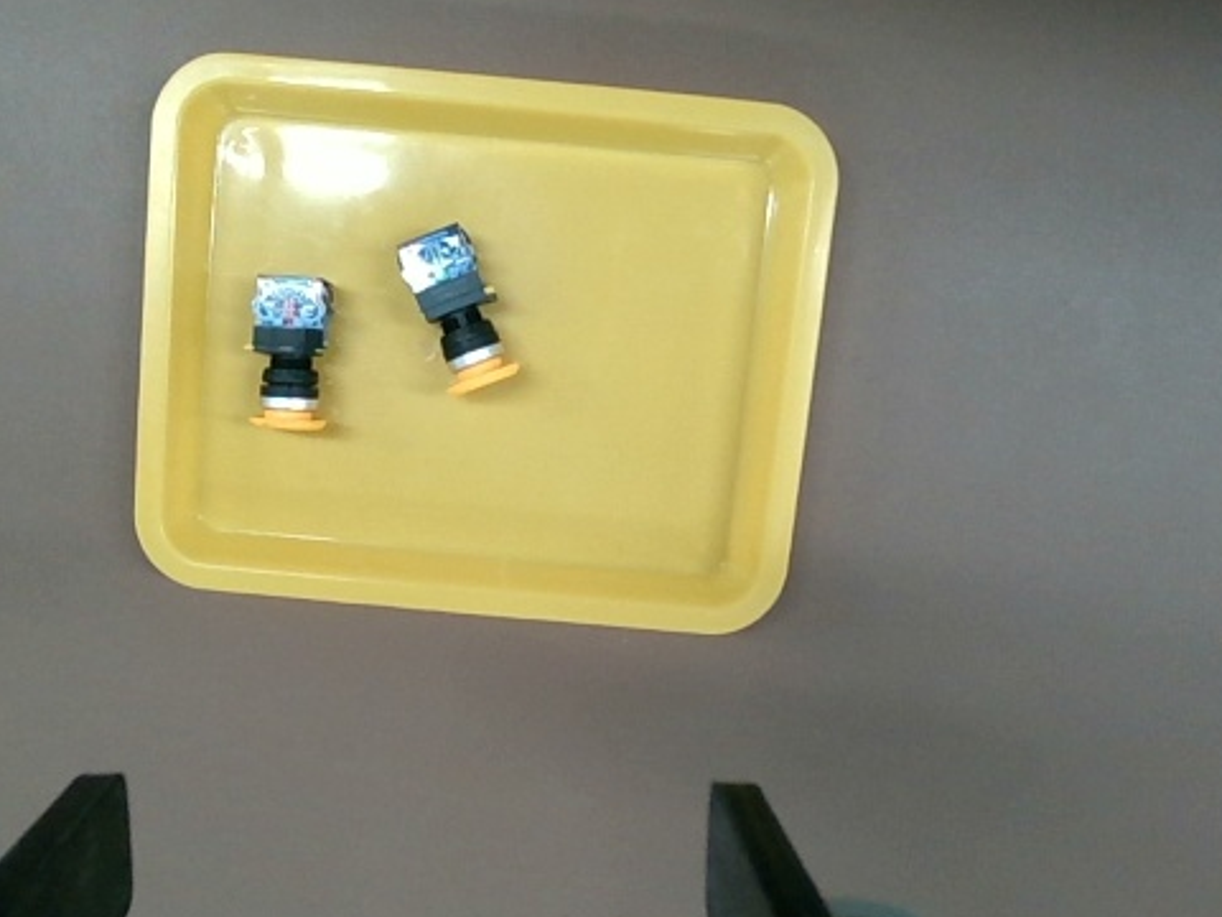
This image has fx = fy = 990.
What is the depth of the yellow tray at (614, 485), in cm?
49.5
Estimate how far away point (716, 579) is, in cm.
53.0
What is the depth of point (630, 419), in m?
0.52
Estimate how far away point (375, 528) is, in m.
0.53
